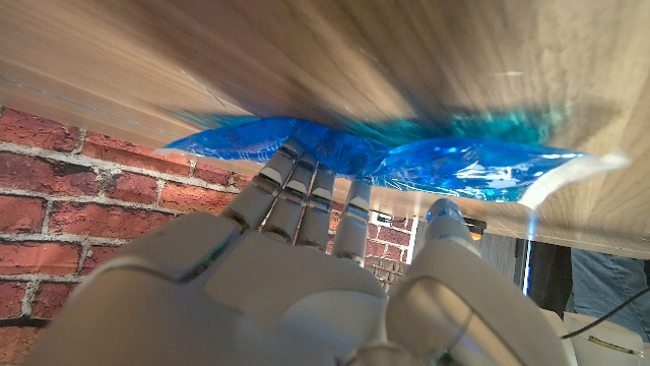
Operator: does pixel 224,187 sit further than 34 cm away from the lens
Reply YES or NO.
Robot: YES
